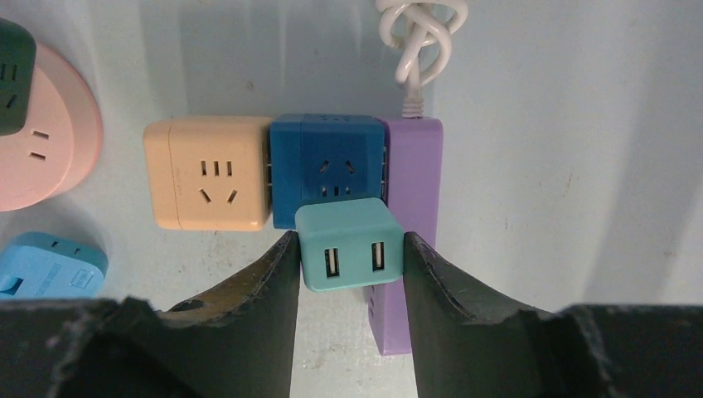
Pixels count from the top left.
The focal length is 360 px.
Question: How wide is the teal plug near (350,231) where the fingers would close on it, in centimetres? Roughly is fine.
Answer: 4 centimetres

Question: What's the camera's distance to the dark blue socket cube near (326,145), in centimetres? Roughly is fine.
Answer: 18 centimetres

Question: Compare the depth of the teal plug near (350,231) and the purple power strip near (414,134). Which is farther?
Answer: the purple power strip

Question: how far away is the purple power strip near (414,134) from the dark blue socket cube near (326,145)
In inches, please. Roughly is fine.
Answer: 2 inches

